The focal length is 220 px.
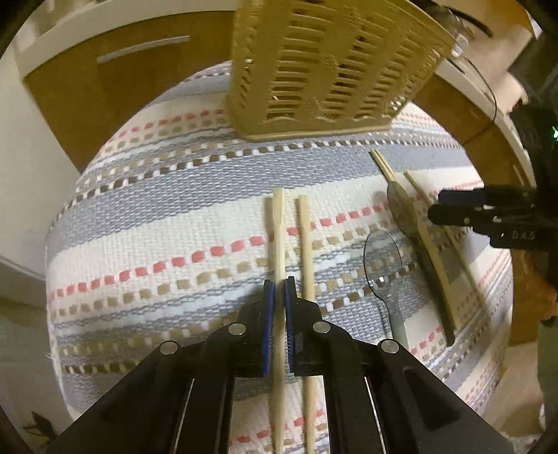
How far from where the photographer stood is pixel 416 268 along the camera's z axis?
0.525ft

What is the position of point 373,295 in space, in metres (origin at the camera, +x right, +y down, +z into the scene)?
(0.068, 0.049, 0.143)

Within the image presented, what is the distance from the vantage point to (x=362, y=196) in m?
0.17

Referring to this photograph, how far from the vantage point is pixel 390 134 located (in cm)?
21.7

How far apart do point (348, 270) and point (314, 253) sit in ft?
0.09

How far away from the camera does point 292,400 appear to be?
10.6 cm

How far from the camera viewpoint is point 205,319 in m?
0.12

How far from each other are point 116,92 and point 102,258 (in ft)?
0.99

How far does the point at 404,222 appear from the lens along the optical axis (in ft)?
0.56

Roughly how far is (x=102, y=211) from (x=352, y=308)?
0.629 ft

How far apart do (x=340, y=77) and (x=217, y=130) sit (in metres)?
0.11

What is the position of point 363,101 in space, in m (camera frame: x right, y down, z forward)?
(0.074, -0.110, 0.159)

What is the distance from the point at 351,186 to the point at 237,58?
13.5 centimetres

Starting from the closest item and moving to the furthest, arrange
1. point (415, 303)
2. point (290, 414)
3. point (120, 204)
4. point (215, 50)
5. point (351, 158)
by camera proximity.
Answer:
point (290, 414), point (120, 204), point (415, 303), point (351, 158), point (215, 50)

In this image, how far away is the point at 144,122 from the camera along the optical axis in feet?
0.51

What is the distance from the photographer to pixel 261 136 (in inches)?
6.54

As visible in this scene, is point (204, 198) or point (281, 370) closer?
point (281, 370)

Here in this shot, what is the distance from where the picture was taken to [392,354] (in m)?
0.06

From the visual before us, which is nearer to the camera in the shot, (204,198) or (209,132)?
(204,198)

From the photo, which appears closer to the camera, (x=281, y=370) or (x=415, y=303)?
(x=281, y=370)

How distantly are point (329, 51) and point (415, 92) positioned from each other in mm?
129

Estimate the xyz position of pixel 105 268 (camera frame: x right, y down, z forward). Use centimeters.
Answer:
(-11.5, 2.7, 11.0)

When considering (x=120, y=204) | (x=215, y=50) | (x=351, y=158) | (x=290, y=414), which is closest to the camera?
(x=290, y=414)
